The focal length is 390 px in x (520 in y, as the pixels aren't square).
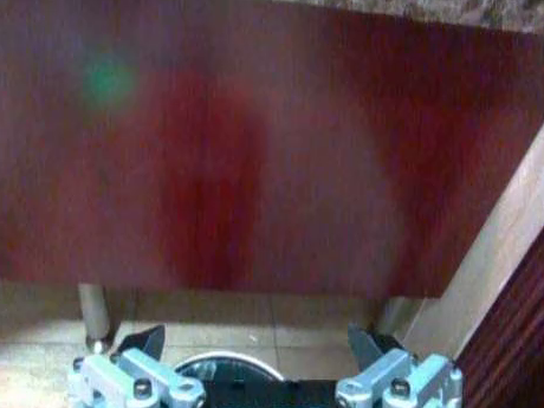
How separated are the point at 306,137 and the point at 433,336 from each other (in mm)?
427

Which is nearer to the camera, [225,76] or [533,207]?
[225,76]

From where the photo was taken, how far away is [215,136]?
454 millimetres

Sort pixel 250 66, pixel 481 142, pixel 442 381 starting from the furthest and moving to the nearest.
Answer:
pixel 481 142, pixel 250 66, pixel 442 381

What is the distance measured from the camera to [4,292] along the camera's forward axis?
2.314 feet

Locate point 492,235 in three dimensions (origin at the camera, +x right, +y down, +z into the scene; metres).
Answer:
(0.321, 0.036, 0.592)

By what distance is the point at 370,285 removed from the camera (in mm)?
636

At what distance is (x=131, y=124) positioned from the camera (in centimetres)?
42.8

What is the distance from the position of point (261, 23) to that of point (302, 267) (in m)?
0.292

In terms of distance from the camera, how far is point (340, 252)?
1.915ft

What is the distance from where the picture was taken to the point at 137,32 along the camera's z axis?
1.247 ft

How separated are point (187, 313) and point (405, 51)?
54.1 centimetres

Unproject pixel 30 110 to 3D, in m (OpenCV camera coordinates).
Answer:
(-0.267, -0.077, 0.401)

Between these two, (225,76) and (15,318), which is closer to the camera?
(225,76)

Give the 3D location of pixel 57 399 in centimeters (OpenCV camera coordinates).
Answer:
(-36.5, 24.9, 61.4)

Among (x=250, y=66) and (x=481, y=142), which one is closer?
(x=250, y=66)

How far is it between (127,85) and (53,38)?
0.078 m

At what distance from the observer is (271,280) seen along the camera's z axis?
0.596 meters

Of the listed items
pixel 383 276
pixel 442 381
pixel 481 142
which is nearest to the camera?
pixel 442 381

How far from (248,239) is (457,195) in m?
0.296

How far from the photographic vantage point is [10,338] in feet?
2.151

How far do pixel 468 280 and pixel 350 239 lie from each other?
0.215 meters

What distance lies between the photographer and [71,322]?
69.9 cm
